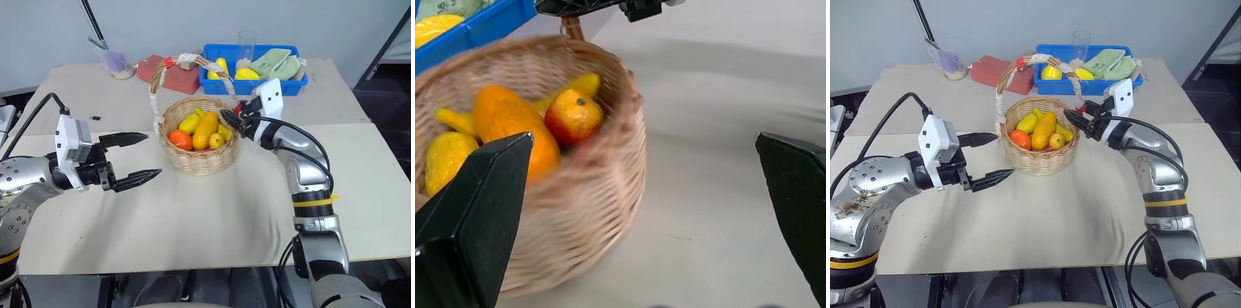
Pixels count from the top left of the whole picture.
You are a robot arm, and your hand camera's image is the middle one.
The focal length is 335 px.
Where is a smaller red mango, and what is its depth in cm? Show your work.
Location: (571, 114)
Edges: (552, 132), (593, 100)
Span in pixels = √((593 - 552)² + (132 - 100)²) = 52 px
Real span ≈ 4.4 cm
Distance from the camera = focal length × real span / span in pixels = 335 × 4.4 / 52 = 28.3 cm
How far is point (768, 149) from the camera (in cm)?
9.5
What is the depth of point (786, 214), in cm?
8.6
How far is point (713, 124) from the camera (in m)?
0.342
